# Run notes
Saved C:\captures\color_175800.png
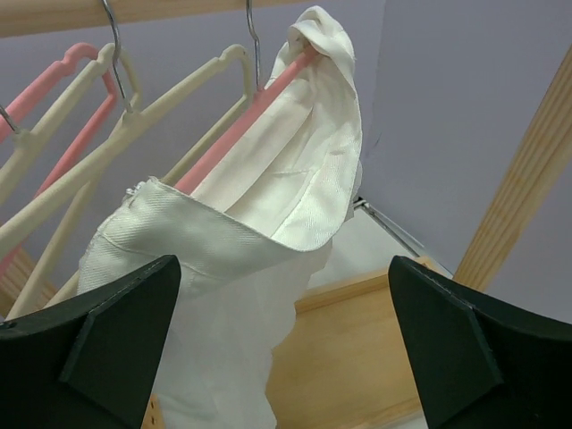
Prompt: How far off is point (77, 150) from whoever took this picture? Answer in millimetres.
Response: ~291 millimetres.

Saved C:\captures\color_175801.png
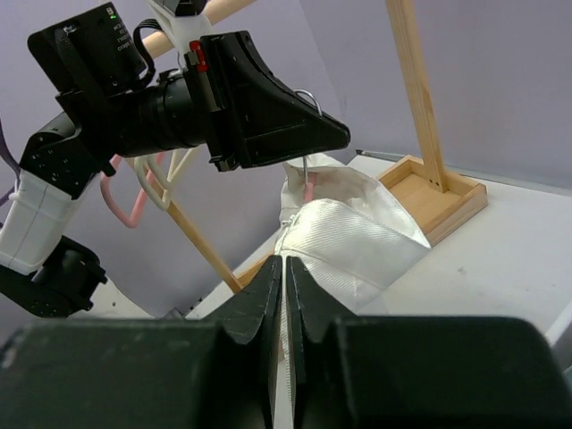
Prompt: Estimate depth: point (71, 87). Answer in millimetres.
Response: ~275 millimetres.

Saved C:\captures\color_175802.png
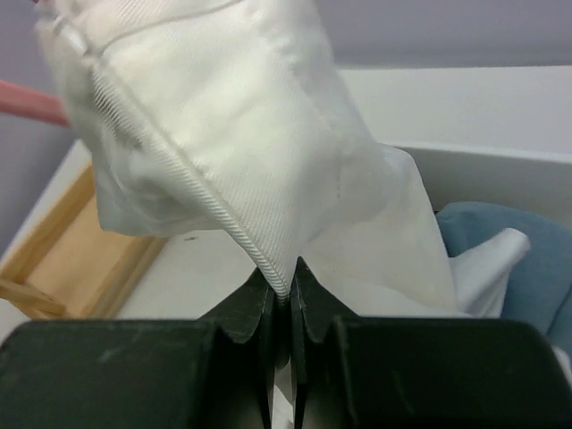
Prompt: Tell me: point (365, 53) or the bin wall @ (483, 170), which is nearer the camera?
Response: The bin wall @ (483, 170).

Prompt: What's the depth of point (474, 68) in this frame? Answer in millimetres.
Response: ~641 millimetres.

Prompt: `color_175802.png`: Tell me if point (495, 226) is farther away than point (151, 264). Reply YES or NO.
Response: NO.

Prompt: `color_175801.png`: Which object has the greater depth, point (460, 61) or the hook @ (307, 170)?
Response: Point (460, 61).

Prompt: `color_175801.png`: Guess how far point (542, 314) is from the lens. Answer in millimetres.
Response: ~557 millimetres.

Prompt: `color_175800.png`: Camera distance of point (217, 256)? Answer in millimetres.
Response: ~160 millimetres.

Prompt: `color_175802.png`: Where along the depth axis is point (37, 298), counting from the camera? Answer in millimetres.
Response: ~547 millimetres.

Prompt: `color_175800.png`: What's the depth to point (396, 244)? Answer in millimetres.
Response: ~783 millimetres.

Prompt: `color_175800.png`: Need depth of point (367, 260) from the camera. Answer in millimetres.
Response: ~751 millimetres.

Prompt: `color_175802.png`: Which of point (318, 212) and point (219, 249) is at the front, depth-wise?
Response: Point (318, 212).

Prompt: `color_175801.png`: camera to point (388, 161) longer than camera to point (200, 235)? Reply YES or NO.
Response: YES.

